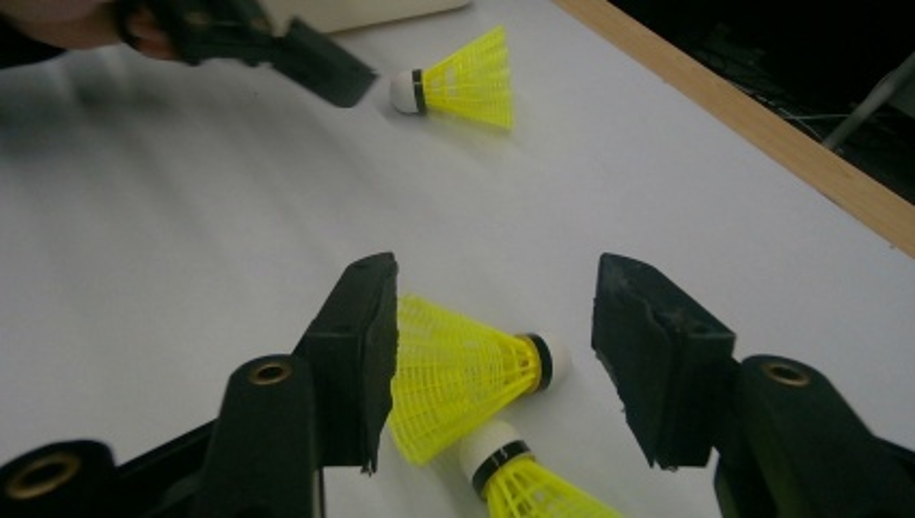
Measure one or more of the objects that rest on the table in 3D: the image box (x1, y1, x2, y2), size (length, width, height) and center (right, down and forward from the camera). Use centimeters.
1. yellow shuttlecock: [388, 296, 570, 464]; [7.7, 6.1, 2.7]; [0.3, 5.7, 19.9] cm

